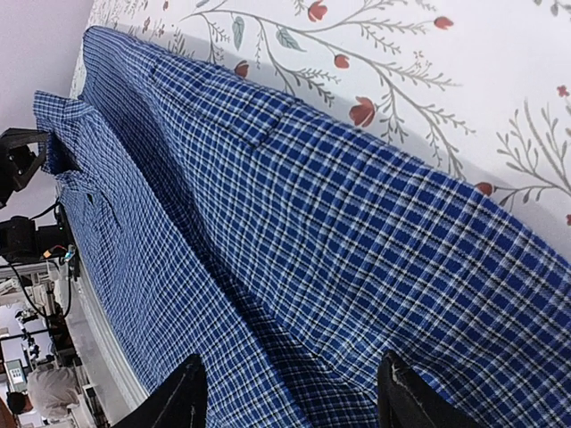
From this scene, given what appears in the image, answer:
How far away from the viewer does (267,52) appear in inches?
5.46

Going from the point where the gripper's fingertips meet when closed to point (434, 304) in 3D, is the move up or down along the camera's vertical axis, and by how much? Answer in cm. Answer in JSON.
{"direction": "up", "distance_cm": 2.3}

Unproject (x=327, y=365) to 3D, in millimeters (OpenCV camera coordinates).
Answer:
(18, 66, 120)

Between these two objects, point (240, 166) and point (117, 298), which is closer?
point (240, 166)

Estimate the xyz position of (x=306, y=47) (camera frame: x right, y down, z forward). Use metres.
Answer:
(0.009, -0.074, 0.124)

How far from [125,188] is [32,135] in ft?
0.616

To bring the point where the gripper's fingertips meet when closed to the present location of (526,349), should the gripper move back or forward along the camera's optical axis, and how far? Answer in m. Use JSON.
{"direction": "back", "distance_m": 0.028}

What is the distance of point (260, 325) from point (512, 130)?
0.132 metres

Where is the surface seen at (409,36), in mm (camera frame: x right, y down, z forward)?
(45, -66, 94)

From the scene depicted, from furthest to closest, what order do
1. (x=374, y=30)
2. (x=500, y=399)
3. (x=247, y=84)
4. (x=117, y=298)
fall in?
(x=117, y=298) > (x=247, y=84) > (x=374, y=30) > (x=500, y=399)

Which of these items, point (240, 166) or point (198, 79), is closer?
point (240, 166)

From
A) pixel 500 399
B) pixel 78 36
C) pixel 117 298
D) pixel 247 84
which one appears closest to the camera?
pixel 500 399

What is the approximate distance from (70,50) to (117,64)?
1.367ft

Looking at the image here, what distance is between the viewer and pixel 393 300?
0.094 meters

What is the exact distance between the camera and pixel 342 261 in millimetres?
103

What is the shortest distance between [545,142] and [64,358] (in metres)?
3.647

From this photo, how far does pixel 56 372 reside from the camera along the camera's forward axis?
197.6cm

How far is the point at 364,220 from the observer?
0.097m

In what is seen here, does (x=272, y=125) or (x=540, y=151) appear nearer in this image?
(x=540, y=151)

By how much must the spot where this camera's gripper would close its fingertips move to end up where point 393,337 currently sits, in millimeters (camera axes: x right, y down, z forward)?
(37, -7, 5)

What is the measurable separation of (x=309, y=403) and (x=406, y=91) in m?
0.133

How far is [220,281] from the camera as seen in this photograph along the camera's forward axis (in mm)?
151

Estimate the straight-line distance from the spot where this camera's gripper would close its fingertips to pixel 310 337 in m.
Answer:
0.031

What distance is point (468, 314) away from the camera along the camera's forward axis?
0.258 feet

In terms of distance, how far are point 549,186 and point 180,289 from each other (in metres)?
0.181

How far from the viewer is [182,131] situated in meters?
0.144

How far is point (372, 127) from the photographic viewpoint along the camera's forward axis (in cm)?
10.8
